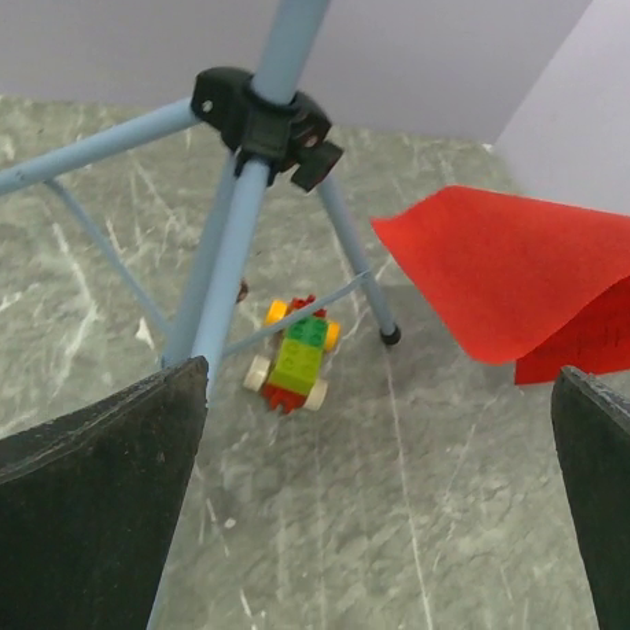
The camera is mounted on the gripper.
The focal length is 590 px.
If the gripper needs to retreat from the red page, does it go right or left from the camera's viewpoint?
left

If the red page were knocked straight sideways toward the closer of the photo's left and right edges, which edge would it head for, left or right?
right

